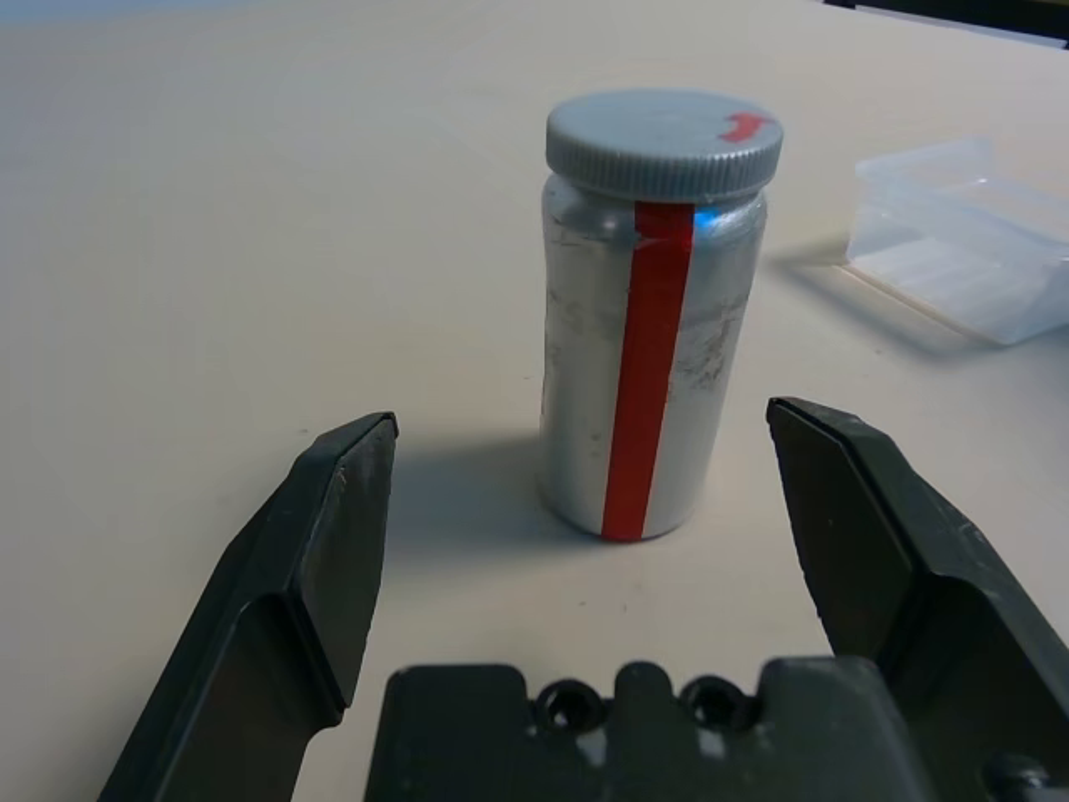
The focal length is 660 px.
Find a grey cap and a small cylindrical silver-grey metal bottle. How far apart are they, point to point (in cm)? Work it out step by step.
Grey cap: at (640, 159), depth ≈ 12.2 cm
Small cylindrical silver-grey metal bottle: at (704, 162), depth ≈ 12.1 cm
Gap across the image ≈ 1.2 cm
Depth gap = 12.2 - 12.1 = 0.1 cm
Total distance = √(gap across the image² + depth gap²) = √(1.2² + 0.1²) = 1.2 cm
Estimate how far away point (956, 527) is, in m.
0.082
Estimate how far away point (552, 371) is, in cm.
16.7
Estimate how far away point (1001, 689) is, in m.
0.069
